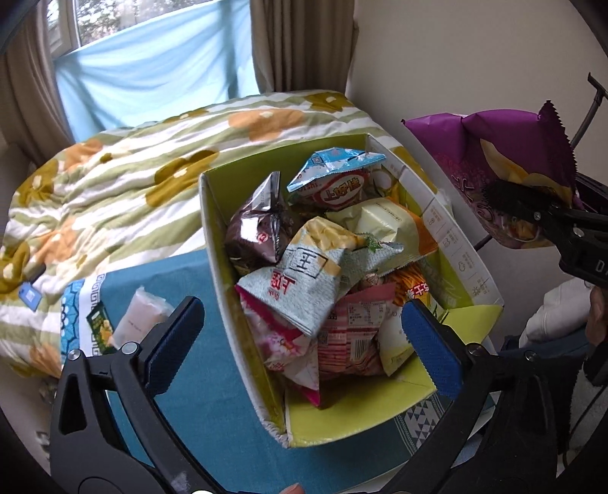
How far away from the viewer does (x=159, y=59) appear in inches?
32.39

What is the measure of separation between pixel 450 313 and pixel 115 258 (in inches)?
32.41

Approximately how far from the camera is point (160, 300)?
0.29 meters

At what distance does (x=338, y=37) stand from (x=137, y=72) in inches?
44.65

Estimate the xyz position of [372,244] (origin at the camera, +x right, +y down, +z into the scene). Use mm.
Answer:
(61, 10, 203)

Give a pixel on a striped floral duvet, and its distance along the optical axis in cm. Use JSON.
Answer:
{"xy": [125, 189], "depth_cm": 70.0}

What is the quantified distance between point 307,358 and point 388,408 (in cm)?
9.1

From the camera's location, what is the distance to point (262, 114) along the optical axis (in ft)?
2.87

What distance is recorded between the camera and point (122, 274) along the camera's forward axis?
13.17 inches

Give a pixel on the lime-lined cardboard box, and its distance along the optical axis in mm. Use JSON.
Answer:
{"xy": [243, 304], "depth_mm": 215}

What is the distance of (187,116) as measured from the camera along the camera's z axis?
3.159ft

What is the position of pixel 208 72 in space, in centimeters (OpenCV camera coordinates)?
(-54.5, -91.8, 102.4)

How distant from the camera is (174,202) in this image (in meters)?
0.65

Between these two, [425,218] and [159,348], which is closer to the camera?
[159,348]

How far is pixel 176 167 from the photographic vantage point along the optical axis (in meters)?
0.74

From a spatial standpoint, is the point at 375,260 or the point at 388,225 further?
the point at 388,225

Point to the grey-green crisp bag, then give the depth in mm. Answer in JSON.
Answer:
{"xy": [304, 281], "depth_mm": 185}

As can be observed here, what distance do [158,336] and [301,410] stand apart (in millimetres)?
179

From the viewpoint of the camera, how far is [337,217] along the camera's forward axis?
0.29m

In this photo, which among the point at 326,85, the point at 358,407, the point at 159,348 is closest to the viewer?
the point at 159,348
